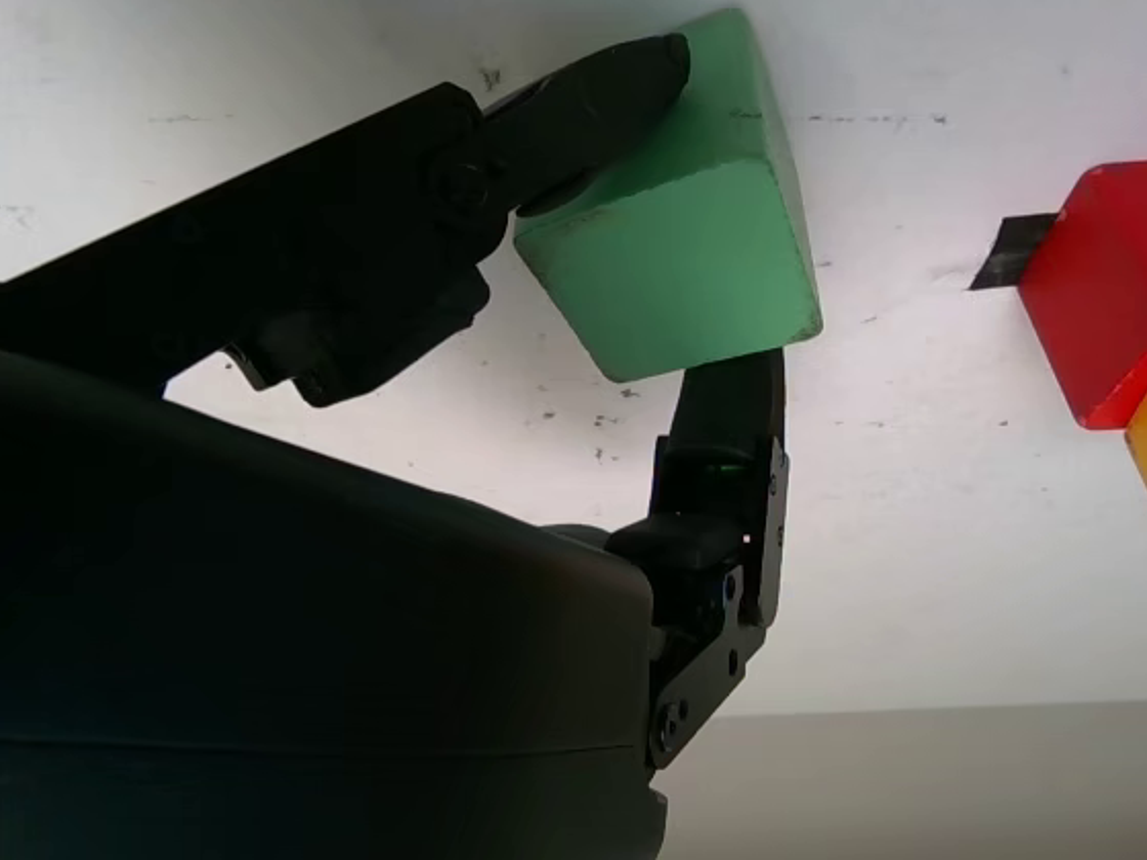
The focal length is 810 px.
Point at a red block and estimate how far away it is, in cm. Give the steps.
Pixel: (1123, 277)
Endpoints: (1120, 164), (1120, 426)
Size in the image = 426 - 164 = 262 px
Physical size ~ 6.4 cm
Depth = focal length * physical size / size in the image = 810 * 6.4 / 262 = 19.8 cm
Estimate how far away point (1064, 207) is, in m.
0.20
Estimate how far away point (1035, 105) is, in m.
0.18
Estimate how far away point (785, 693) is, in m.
0.63
